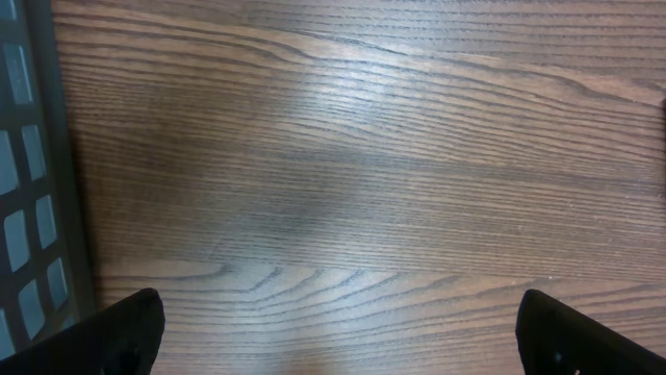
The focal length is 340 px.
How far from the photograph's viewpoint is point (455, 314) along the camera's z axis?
28.6 centimetres

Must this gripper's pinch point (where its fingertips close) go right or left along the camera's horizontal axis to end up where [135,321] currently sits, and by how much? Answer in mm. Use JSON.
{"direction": "left", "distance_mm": 48}

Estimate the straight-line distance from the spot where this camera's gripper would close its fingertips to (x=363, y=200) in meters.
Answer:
0.156

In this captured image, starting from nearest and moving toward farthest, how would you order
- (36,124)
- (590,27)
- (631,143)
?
(36,124) → (590,27) → (631,143)

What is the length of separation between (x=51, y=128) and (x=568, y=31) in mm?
337

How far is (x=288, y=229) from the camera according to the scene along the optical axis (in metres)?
0.249

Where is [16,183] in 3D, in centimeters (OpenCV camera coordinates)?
(-16.5, -0.3, 17.3)

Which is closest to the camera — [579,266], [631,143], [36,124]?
[36,124]

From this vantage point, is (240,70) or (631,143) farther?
(631,143)

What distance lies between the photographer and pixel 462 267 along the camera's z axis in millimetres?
273

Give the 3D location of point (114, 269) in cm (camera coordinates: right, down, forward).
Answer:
(-16.1, 5.9, 24.6)

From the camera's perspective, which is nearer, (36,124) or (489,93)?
(36,124)

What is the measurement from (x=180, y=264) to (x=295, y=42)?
177 millimetres

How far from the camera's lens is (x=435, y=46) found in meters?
0.221

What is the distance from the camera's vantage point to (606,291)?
29.4cm

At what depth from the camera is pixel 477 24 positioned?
0.220 metres

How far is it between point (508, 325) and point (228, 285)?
8.42 inches

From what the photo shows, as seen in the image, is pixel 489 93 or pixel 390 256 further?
pixel 390 256

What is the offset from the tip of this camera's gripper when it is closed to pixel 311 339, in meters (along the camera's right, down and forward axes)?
(-0.018, 0.091, 0.184)

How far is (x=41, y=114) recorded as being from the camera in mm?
191

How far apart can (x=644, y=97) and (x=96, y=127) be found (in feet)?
1.259

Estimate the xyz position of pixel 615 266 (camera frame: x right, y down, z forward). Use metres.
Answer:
(0.242, 0.067, 0.288)

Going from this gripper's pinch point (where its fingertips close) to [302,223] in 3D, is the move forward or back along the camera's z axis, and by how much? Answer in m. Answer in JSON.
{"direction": "forward", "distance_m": 0.153}

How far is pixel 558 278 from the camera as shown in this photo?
0.286 meters

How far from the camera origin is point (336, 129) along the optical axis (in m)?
0.231

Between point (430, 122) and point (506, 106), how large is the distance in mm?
56

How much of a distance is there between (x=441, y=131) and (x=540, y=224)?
4.59 inches
